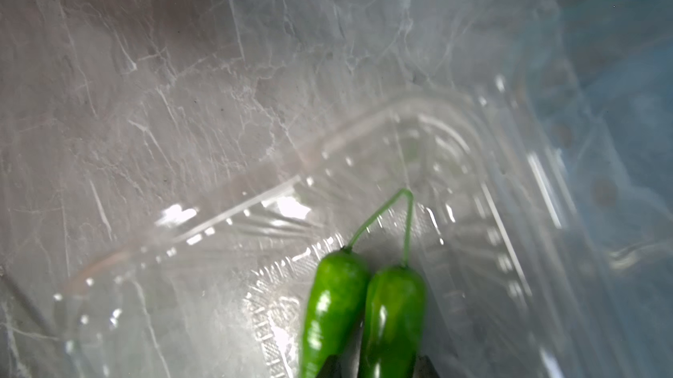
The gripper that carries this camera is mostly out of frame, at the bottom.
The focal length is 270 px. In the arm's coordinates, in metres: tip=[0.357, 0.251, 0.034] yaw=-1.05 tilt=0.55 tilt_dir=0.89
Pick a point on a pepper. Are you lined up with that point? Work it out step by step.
Pepper: at (396, 295)
Spot straight below the gripper: (378, 370)
Offset right in the image ≈ 0.006 m
Offset up in the image ≈ 0.024 m
Image right, in the arm's axes = (cos(yaw), sin(yaw)) = (cos(-1.05), sin(-1.05)) = (0.498, -0.867)
Image up, in the arm's axes = (-sin(yaw), cos(yaw)) = (0.867, 0.498)
Move = offset right × image right + offset up × image up = 0.006 × (0.498, -0.867) + 0.024 × (0.867, 0.498) = (0.024, 0.007) m
Goal = tip + move = (0.357, 0.251) + (0.024, 0.007) = (0.381, 0.258) m
Distance to move = √(0.024² + 0.007²) = 0.025 m
Lined up (within 0.02 m)? 0.025 ≥ 0.02, so no
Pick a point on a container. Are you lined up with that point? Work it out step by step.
Container: at (589, 253)
Spot straight below the gripper: (378, 370)
Offset right in the image ≈ 0.077 m
Offset up in the image ≈ 0.039 m
Image right, in the arm's axes = (cos(yaw), sin(yaw)) = (cos(-1.05), sin(-1.05)) = (0.498, -0.867)
Image up, in the arm's axes = (-sin(yaw), cos(yaw)) = (0.867, 0.498)
Move = offset right × image right + offset up × image up = 0.077 × (0.498, -0.867) + 0.039 × (0.867, 0.498) = (0.072, -0.047) m
Goal = tip + move = (0.357, 0.251) + (0.072, -0.047) = (0.429, 0.204) m
Distance to move = √(0.072² + (-0.047)²) = 0.086 m
Lined up (within 0.02 m)? 0.086 ≥ 0.02, so no
